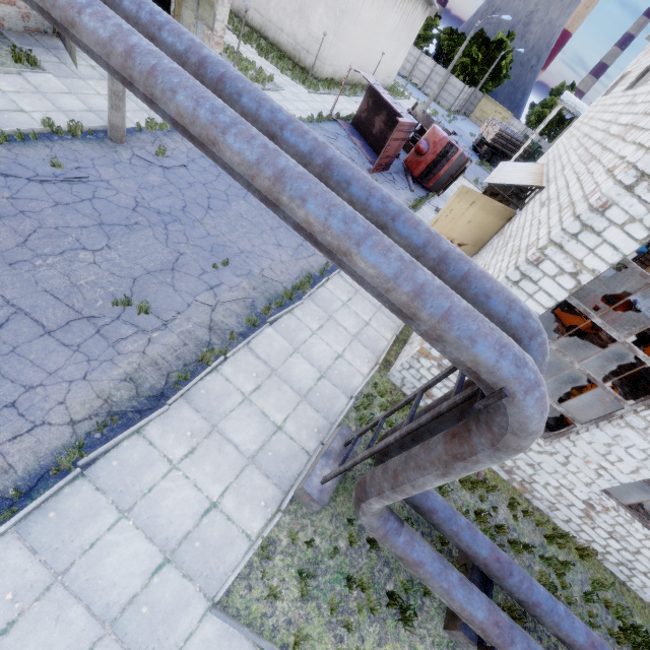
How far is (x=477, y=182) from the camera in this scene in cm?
2927

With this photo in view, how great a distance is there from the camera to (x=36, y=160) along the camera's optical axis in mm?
8844

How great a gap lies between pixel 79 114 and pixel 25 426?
35.5ft

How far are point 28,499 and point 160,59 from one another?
20.8 feet

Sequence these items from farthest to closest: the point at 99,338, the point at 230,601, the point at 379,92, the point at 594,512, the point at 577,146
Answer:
the point at 379,92 → the point at 577,146 → the point at 594,512 → the point at 99,338 → the point at 230,601

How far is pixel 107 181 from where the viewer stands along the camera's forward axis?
31.6 feet

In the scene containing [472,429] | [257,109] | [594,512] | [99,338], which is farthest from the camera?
[594,512]

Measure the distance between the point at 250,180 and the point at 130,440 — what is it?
5.25 m

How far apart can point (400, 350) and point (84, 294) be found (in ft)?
29.1

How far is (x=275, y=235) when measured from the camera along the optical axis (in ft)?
38.4

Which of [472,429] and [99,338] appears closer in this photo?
[472,429]

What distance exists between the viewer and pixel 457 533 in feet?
21.2

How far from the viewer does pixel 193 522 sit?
5.68 meters

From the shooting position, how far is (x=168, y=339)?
7.50 metres

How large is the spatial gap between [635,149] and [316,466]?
8253mm

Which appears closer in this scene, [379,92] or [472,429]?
[472,429]

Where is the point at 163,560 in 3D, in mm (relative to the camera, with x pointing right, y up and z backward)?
(-2599, -3773, -5215)

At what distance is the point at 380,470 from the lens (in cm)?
523

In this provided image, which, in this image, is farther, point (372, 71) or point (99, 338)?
point (372, 71)

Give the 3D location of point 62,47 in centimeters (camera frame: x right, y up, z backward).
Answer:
(-1041, 1102, -1289)

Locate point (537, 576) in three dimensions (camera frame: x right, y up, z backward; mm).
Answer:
(5238, -6188, -8000)

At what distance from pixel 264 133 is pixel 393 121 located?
64.8 feet

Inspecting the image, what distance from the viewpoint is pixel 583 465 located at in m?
8.07
